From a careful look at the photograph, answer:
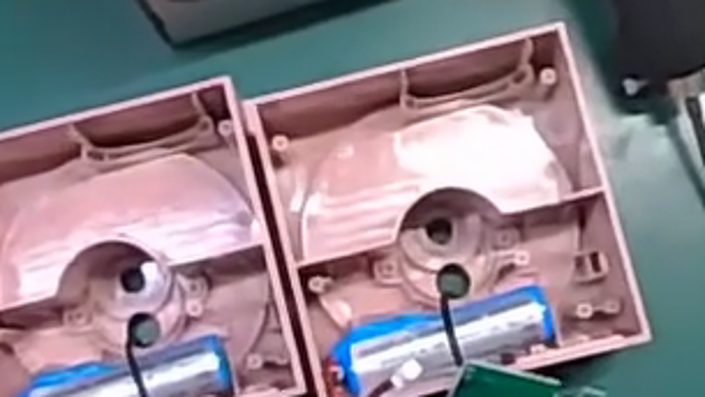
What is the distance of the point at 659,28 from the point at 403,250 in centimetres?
10.8

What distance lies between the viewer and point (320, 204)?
17.09 inches

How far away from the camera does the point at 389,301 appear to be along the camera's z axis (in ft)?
1.40

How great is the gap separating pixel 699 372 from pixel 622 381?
0.03 meters

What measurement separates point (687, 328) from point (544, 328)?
62 mm

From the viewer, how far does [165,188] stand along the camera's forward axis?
437mm

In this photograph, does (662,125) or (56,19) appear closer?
(662,125)

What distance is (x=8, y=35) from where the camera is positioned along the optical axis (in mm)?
541

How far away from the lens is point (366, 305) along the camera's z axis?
427 mm

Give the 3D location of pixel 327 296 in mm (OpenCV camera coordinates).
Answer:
(-8, 32, 427)

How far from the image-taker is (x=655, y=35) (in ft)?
1.38

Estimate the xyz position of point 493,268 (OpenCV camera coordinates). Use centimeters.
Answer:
(4.6, 2.3, 42.7)

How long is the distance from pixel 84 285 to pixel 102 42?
15.9cm

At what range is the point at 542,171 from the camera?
0.43m

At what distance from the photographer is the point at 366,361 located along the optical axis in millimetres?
410

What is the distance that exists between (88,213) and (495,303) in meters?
0.14

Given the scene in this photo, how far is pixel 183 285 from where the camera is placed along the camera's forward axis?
431 mm

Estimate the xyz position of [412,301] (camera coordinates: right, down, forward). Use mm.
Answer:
(19, 33, 428)

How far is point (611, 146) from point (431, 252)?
71 millimetres

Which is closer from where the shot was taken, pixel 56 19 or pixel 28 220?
pixel 28 220
